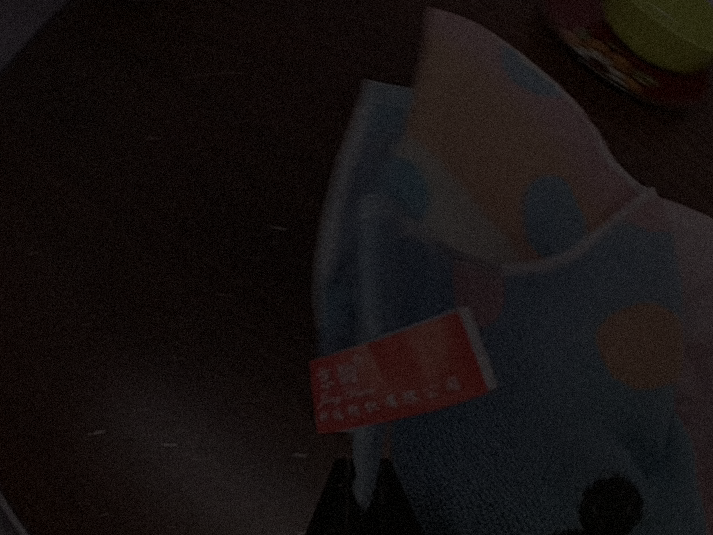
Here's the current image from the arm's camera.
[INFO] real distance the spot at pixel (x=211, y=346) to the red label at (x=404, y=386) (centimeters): 13.8
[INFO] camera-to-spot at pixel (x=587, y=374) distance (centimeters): 14.5
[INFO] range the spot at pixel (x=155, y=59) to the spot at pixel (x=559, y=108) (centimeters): 30.2
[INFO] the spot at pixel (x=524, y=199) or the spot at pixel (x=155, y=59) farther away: spot at pixel (x=155, y=59)
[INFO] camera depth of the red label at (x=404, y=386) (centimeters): 8.1
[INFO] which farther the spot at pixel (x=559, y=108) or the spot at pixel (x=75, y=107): spot at pixel (x=75, y=107)
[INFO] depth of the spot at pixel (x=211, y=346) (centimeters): 18.9
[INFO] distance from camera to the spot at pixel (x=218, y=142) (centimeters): 22.7
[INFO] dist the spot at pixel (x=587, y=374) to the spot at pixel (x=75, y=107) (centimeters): 41.0
